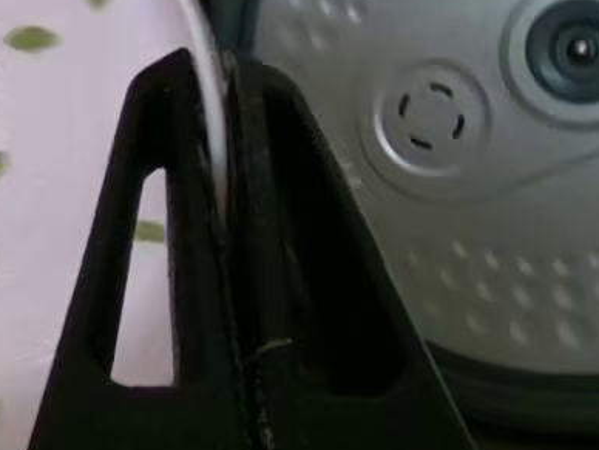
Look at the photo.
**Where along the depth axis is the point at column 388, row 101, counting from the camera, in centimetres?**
About 35.7 cm from the camera.

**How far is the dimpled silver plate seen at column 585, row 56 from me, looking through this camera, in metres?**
Close to 0.334 m.

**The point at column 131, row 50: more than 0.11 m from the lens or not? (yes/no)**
yes

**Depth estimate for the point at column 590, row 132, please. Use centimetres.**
Depth: 33.7 cm.

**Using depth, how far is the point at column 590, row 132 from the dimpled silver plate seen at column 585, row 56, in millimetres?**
I'd say 24 mm.

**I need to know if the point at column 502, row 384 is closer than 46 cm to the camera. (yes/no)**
yes

